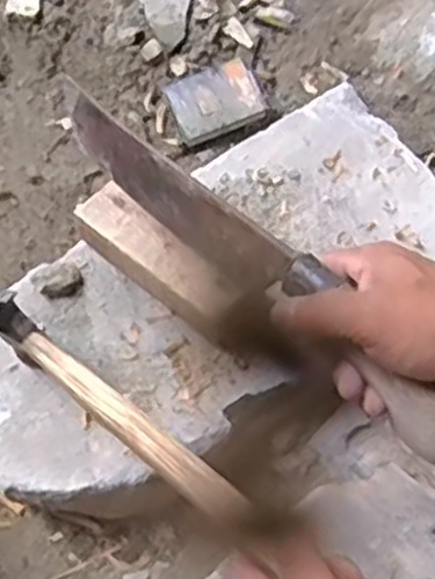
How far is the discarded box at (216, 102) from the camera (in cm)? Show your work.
Endpoints: (173, 118), (257, 83)
True size ≈ 9.0 cm
Apparent size = sqrt((257 - 173)^2 + (118 - 83)^2) = 91 px
Focal length ≈ 820 px
Depth = focal length * true size / apparent size = 820 * 9.0 / 91 = 81.1 cm
